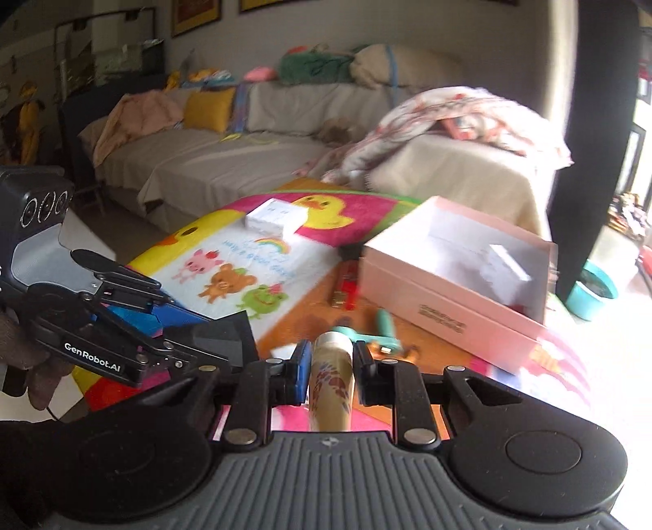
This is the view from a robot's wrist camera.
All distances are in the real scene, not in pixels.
point (156, 126) distance from point (138, 217):
63.5 centimeters
farther from camera (point (479, 134) vs point (138, 217)):
Point (138, 217)
viewer distance to point (86, 283):
15.7 centimeters
depth order point (156, 126) vs point (171, 178) - farther:
Point (156, 126)
distance from camera to point (502, 312):
23.9 centimeters
